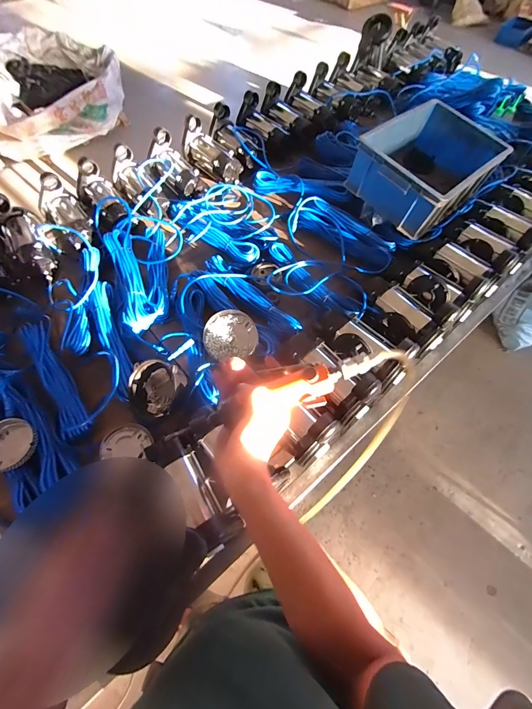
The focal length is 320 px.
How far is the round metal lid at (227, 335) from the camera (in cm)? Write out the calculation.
Edge pixels: (202, 335), (258, 335)
True size ≈ 14.3 cm
Apparent size = 258 − 202 = 56 px
Distance from the camera = focal length × true size ÷ apparent size = 320 × 14.3 ÷ 56 = 81.7 cm
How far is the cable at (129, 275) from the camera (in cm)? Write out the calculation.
Edge pixels: (115, 228), (140, 336)
True size ≈ 30.7 cm
Apparent size = √((140 − 115)² + (336 − 228)²) = 111 px
Distance from the camera = focal length × true size ÷ apparent size = 320 × 30.7 ÷ 111 = 88.5 cm
